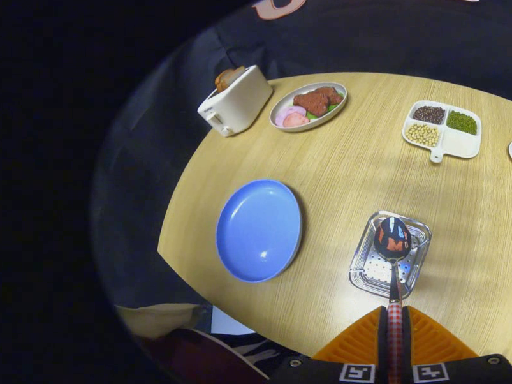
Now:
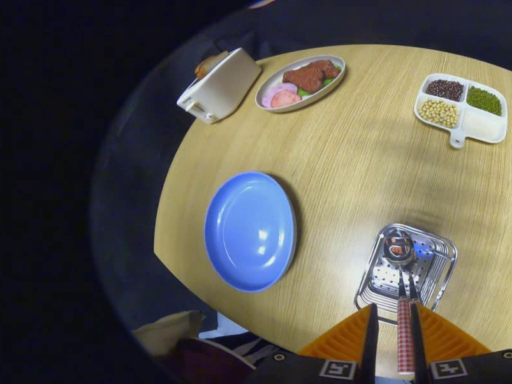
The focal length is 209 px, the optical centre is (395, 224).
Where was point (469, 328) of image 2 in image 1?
[454, 321]
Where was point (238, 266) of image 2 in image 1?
[243, 261]
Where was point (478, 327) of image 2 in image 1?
[462, 320]
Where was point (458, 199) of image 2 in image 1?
[438, 205]
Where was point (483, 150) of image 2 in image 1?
[459, 165]
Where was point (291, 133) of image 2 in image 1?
[300, 150]
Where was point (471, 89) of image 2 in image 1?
[451, 113]
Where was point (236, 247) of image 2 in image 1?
[244, 243]
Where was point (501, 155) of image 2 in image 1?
[475, 168]
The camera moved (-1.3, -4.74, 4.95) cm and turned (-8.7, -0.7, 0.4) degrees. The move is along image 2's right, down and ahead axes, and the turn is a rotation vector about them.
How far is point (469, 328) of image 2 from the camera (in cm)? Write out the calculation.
Match in image 1: (454, 321)
Lens distortion: too large to triangulate
Estimated depth ≈ 25.7 cm
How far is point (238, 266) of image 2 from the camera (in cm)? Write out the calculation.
Match in image 1: (243, 261)
Lens distortion: too large to triangulate
Estimated depth ≈ 26.8 cm
